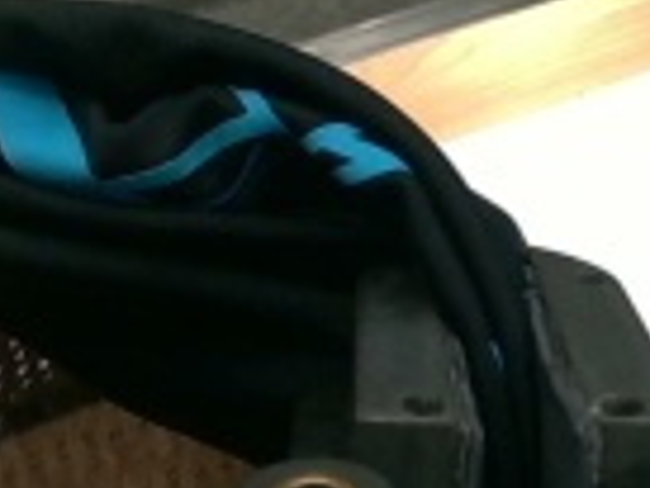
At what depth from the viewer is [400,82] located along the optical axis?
0.62 m

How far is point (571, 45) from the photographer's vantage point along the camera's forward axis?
636mm

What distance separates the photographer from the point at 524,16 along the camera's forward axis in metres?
0.65

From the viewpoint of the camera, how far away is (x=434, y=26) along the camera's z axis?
1.54 metres

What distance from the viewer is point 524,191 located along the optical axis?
0.54 m

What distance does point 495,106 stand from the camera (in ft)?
1.98

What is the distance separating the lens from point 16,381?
1.463 feet

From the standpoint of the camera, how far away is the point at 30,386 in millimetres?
451
